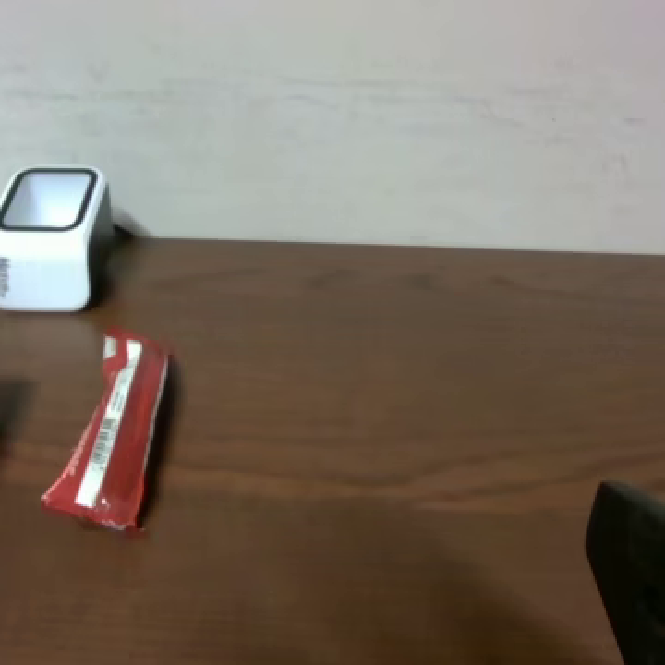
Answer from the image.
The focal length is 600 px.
Camera view: the package at [98, 490] left or right of the gripper? left
From the tips of the fingers, how far forward along the approach axis is the package at [98, 490]? A rough figure will do. roughly 16 cm
